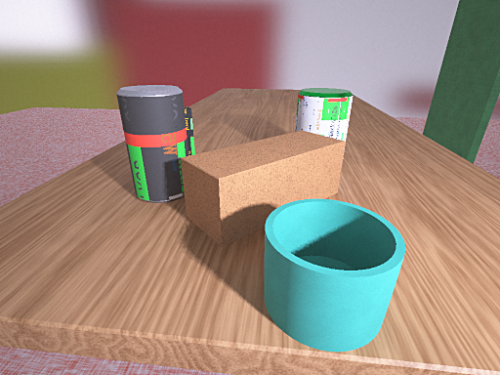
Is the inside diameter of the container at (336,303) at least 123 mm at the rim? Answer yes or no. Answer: no
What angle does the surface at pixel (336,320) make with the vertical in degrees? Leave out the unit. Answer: 1
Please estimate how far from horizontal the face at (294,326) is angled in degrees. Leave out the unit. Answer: 88
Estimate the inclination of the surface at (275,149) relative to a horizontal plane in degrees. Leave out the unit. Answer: 0
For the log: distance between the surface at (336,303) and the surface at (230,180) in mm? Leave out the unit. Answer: 121
